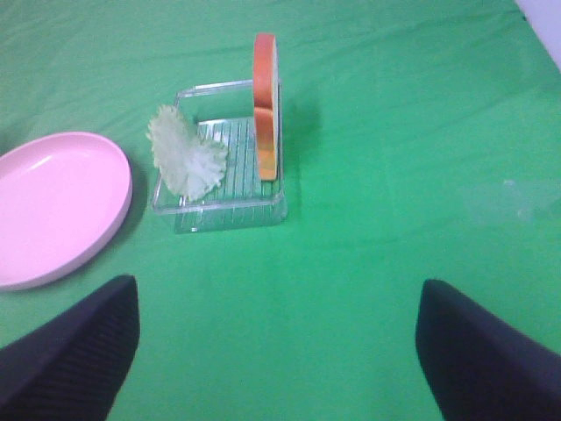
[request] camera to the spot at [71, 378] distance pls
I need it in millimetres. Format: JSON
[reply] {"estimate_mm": 81}
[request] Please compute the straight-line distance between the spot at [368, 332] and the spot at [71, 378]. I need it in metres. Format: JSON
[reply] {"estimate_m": 0.316}
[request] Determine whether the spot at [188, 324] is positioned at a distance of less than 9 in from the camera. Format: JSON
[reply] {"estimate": false}
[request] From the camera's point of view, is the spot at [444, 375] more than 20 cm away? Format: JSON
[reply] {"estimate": false}
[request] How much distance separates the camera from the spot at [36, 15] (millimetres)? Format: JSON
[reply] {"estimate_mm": 829}
